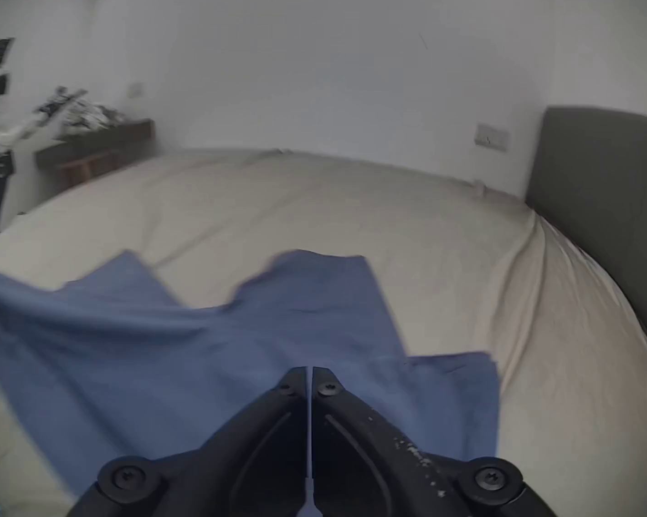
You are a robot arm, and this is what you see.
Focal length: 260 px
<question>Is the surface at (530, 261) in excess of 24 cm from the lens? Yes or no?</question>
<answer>Yes.</answer>
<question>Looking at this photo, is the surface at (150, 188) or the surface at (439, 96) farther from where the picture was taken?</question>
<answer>surface at (439, 96)</answer>
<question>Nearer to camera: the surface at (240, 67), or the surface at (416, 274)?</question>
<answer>surface at (416, 274)</answer>
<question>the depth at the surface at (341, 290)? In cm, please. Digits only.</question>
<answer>36.6</answer>
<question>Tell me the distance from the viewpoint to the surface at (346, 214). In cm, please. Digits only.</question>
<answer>59.6</answer>
